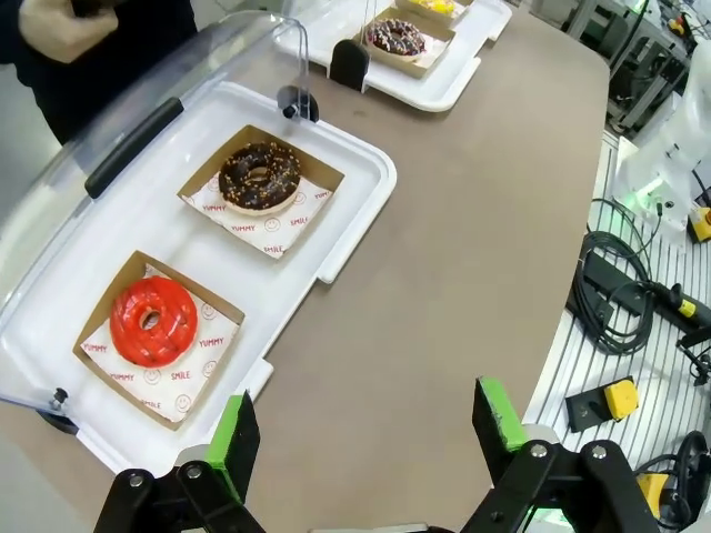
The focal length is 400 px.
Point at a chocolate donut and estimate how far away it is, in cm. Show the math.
Position in the image: (250, 191)
Edge pixels: (219, 182), (299, 175)
Size in pixels = √((299 - 219)² + (182 - 175)²) = 80 px
Physical size ≈ 9.0 cm
Depth = focal length · physical size / size in pixels = 400 · 9.0 / 80 = 45.0 cm
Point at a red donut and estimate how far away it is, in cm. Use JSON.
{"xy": [153, 313], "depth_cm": 36.3}
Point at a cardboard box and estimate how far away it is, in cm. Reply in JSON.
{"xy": [131, 271], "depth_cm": 37.5}
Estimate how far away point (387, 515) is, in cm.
34.0
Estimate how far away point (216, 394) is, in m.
0.359
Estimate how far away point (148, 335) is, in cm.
33.9
